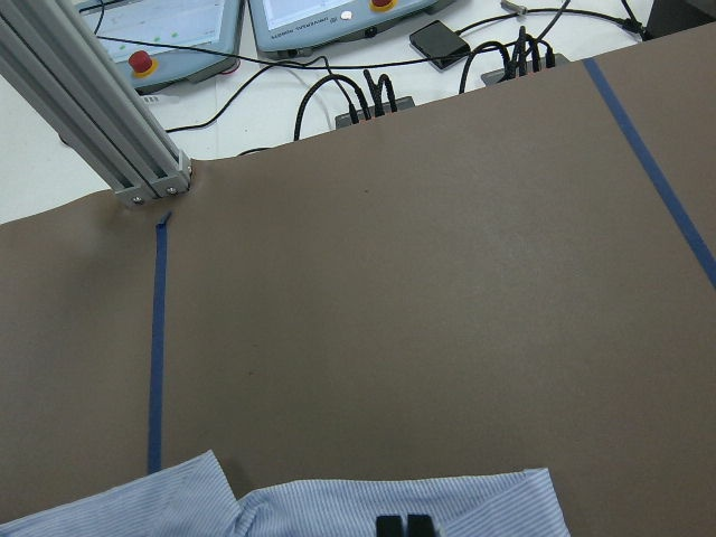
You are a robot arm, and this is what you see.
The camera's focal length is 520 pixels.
By my estimate, the spot at (222, 318) is 403 millimetres from the camera.
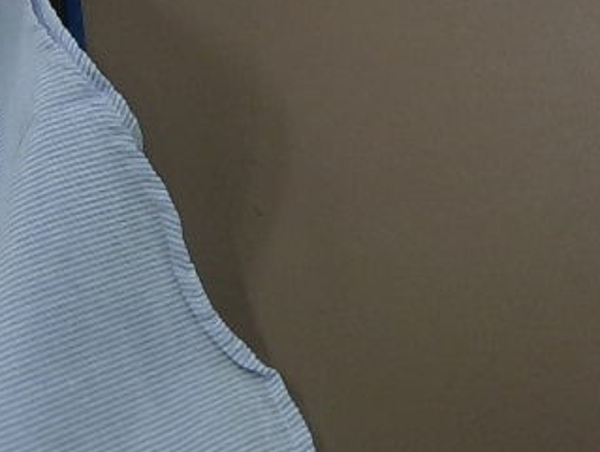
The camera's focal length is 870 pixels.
By my estimate, the spot at (442, 155) is 337 millimetres from the camera.
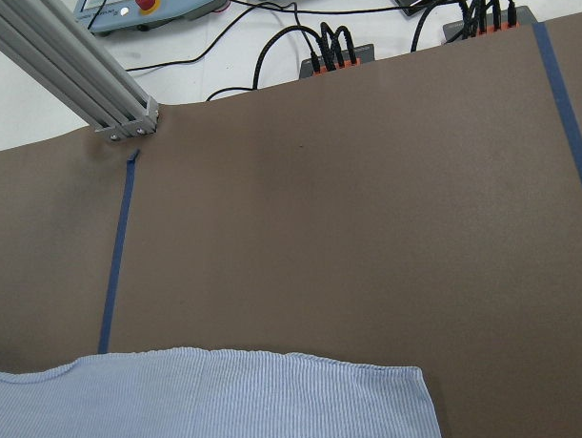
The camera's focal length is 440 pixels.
By my estimate, the spot at (177, 159) is 444 millimetres from the camera.
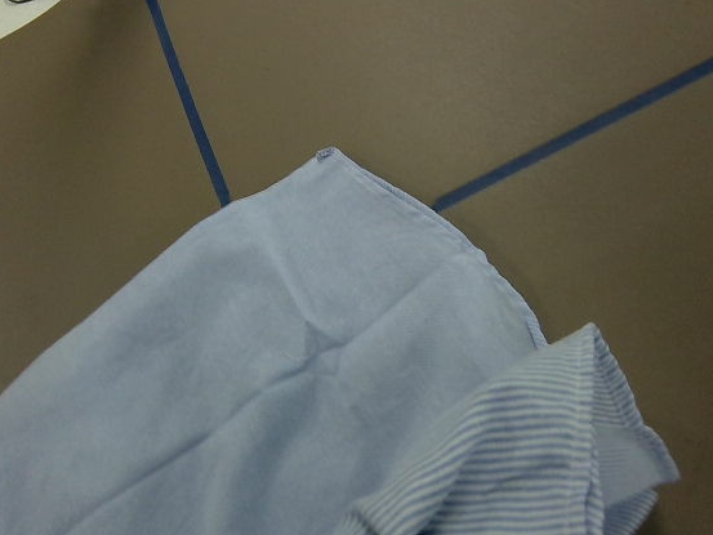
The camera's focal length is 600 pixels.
By my estimate, the spot at (442, 128) is 433 millimetres from the camera.
